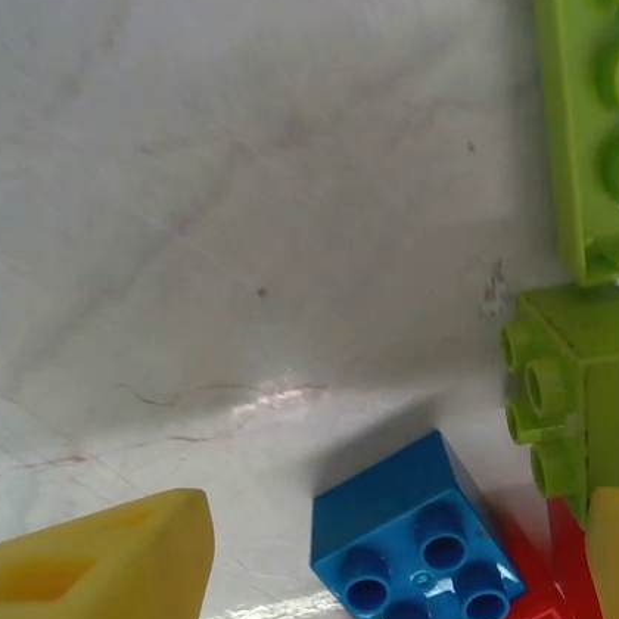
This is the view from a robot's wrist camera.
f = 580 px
end effector lateral offset to the small square blue plastic brick (cm; positive means left):
-0.2
